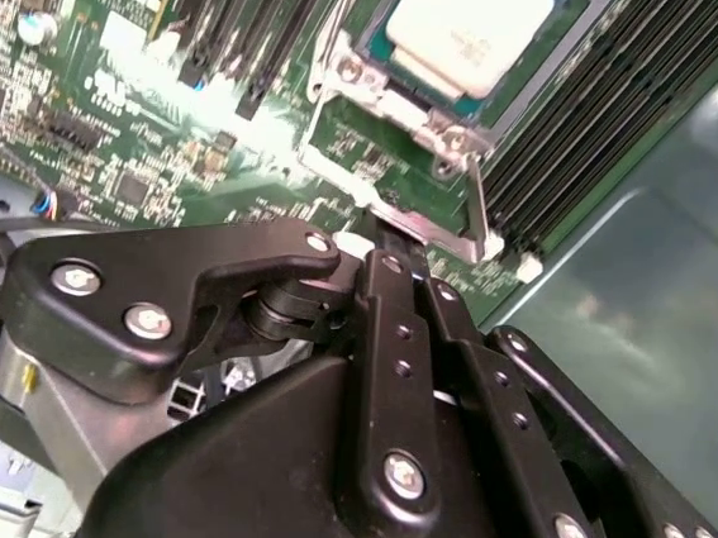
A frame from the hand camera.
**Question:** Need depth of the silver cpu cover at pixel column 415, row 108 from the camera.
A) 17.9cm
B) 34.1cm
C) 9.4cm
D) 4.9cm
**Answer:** A)

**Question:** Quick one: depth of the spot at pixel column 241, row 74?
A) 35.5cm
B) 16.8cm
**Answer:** B)

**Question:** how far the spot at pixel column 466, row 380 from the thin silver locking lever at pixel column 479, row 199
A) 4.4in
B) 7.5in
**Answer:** A)

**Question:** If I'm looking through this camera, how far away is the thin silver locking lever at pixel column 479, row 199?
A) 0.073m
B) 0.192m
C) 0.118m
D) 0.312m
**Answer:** B)

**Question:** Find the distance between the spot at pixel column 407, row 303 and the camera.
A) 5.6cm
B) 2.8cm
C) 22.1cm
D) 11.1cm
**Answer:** D)

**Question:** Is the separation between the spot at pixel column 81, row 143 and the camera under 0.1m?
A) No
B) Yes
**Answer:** A)

